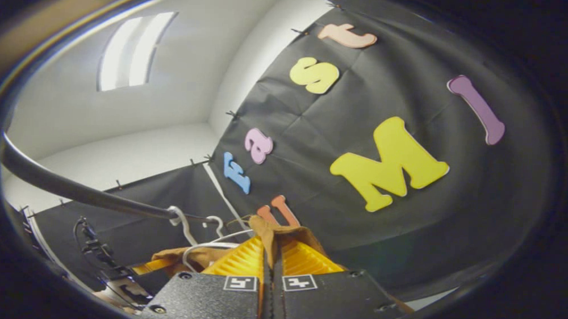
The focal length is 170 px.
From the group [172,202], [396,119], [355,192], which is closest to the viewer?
[396,119]

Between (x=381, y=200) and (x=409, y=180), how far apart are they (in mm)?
140

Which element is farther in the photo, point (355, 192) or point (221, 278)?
point (355, 192)

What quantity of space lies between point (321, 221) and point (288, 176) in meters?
0.273

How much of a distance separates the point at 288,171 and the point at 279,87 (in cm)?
44.8

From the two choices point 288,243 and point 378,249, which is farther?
point 378,249

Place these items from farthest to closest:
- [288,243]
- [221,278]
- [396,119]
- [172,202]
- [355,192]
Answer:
[172,202] → [355,192] → [396,119] → [288,243] → [221,278]

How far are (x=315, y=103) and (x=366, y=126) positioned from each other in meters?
0.223

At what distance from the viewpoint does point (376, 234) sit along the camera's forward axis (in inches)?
21.09

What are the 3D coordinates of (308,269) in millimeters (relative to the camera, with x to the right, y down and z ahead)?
(16, 71, 79)

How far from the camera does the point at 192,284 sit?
4.9cm

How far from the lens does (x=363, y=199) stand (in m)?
0.574

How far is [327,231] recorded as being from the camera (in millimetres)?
680

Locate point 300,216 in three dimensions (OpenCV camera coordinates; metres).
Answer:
(0.080, 0.302, 0.771)

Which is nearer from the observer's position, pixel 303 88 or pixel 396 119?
pixel 396 119

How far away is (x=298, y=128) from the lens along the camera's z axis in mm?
704

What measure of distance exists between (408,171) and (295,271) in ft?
1.762

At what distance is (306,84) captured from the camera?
24.93 inches

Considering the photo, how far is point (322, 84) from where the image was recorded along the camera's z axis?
0.585 metres

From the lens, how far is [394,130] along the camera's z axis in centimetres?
44.4

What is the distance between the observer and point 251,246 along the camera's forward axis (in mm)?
111

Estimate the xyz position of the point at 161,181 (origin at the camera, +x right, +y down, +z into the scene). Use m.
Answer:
(-0.956, 0.161, 1.084)

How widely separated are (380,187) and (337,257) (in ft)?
1.400
